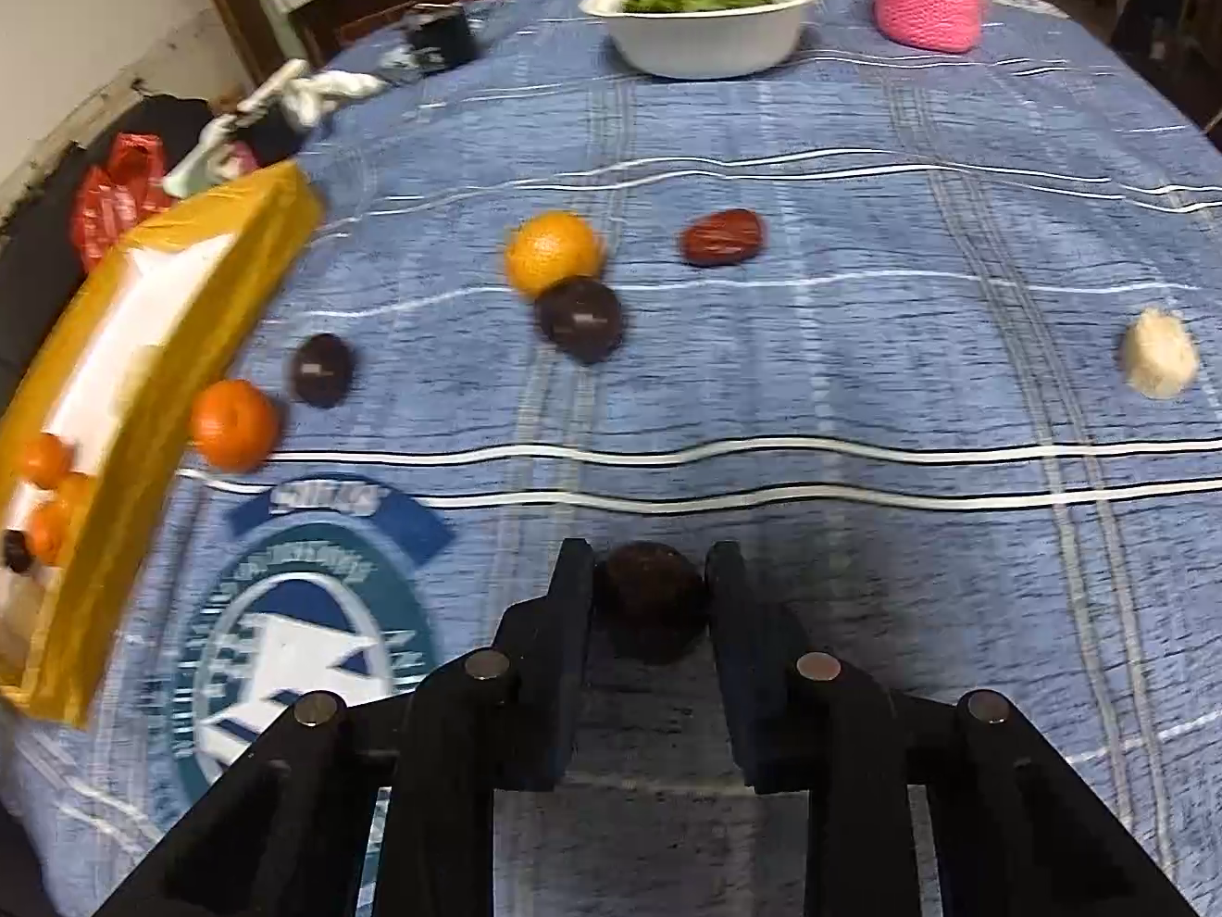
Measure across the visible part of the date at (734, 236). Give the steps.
Physical size ≈ 3.1 cm
Opposite edges: (679, 249), (766, 229)
Apparent size = √((766 − 679)² + (249 − 229)²) = 89 px
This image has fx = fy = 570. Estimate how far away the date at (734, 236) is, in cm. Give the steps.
Distance from the camera = focal length × physical size / apparent size = 570 × 3.1 / 89 = 19.9 cm
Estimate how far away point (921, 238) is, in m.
0.19
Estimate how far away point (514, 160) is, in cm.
26.1
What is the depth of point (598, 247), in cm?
18.6
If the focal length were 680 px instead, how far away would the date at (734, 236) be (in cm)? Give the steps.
Distance from the camera = focal length × physical size / apparent size = 680 × 3.1 / 89 = 23.7 cm
